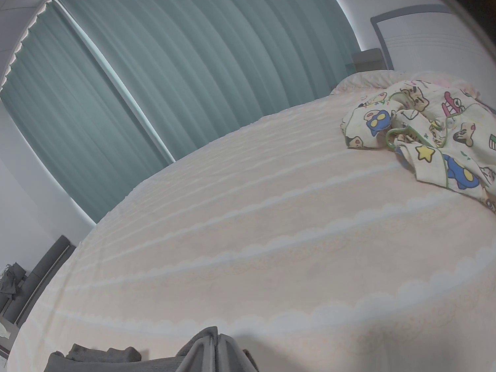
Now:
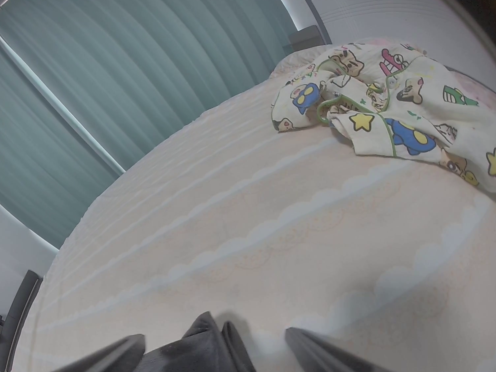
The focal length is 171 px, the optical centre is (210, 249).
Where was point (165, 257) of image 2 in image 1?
[237, 236]
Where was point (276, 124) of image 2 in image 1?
[348, 140]
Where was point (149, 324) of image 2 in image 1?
[217, 292]
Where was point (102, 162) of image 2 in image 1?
[154, 148]
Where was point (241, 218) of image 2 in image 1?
[318, 214]
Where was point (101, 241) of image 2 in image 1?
[153, 216]
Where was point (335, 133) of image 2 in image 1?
[400, 158]
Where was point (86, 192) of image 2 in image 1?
[133, 173]
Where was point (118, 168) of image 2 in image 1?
[169, 157]
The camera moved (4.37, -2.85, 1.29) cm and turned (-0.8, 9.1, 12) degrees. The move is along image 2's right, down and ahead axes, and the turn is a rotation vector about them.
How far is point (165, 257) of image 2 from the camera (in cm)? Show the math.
Same point in image 1: (237, 236)
Lens distortion: small
With the camera's turn undone = (237, 236) rotated by (0.8, -9.1, -12) degrees = (206, 231)
Disparity in x = 206 − 165 = 41 px
Pixels from centre = 206 − 210 = -4 px
Depth = (focal length × move right − pixels from centre × move ahead) ÷ disparity = (171 × 4.37 − (-4) × 1.29) ÷ 41 = (747.27 − (-5.16)) ÷ 41 = 752.43 ÷ 41 = 18.4 cm
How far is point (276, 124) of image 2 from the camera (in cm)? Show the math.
Same point in image 1: (348, 140)
Lens distortion: too large to triangulate
Estimated depth ≈ 19.9 cm
